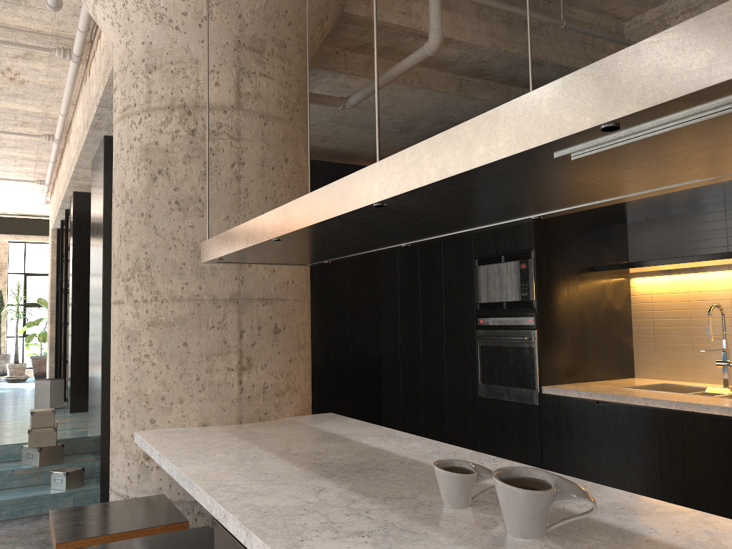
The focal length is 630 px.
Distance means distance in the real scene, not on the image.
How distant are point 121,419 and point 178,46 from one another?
1868 millimetres

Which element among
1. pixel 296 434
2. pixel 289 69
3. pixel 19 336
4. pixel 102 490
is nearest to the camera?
pixel 296 434

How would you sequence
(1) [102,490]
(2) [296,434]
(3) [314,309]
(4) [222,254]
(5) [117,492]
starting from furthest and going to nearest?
(3) [314,309] → (1) [102,490] → (5) [117,492] → (2) [296,434] → (4) [222,254]

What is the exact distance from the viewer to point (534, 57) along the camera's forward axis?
4.61 meters

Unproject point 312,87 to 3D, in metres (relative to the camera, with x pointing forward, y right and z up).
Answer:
(4.68, -0.40, 1.38)

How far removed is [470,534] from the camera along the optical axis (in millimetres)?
1429

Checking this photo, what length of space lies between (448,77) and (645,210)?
5.73 feet

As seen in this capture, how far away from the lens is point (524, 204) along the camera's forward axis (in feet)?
4.94

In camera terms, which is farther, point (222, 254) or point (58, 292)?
point (58, 292)

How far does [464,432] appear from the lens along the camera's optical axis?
5194 millimetres

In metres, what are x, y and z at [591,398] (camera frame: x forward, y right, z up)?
(4.09, 1.46, -0.80)

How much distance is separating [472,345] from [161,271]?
2.83 meters

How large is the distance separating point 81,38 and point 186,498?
11.4ft

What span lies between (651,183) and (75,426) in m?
6.30

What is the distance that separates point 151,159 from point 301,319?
3.64 ft

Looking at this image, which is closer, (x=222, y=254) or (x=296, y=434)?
(x=222, y=254)

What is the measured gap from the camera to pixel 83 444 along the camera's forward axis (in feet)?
18.6

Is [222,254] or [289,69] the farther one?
[289,69]

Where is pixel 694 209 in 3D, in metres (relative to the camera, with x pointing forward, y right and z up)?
(4.44, 2.30, 0.46)

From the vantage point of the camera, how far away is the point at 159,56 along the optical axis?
3151mm

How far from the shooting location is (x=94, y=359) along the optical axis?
5625 millimetres

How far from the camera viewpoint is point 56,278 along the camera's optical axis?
1020 centimetres

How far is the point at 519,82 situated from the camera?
200 inches
